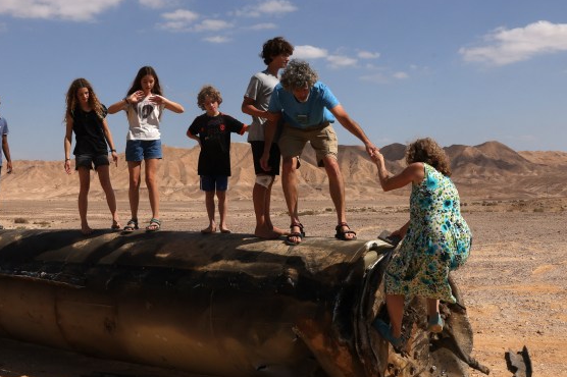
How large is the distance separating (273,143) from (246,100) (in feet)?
1.84

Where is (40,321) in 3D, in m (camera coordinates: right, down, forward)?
(-2.48, 1.36, 7.12)

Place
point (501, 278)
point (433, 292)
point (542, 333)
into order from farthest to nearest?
point (501, 278), point (542, 333), point (433, 292)

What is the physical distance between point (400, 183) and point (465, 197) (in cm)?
6527

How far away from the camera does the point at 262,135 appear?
673 cm

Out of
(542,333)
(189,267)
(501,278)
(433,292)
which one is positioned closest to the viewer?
(433,292)

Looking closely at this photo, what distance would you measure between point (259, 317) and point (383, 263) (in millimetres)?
1057

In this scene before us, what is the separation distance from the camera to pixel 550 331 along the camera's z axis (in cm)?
882

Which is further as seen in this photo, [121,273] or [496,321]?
[496,321]

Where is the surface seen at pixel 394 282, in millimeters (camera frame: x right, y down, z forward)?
(769, 656, 5017)

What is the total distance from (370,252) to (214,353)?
154 centimetres

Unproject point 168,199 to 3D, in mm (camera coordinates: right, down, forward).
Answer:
(-11223, 1039, 68092)

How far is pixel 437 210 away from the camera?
4.97 meters

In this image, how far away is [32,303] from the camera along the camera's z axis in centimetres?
712

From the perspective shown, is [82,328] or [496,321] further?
[496,321]

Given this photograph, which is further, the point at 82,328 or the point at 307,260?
the point at 82,328

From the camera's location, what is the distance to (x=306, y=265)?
5.49 metres

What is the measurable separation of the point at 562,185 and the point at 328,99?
2951 inches

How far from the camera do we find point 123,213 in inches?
1856

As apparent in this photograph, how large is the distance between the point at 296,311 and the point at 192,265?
1.14 meters

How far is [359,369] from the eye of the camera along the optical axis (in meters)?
5.14

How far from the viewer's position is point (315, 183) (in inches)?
3133

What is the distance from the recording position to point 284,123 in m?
6.33
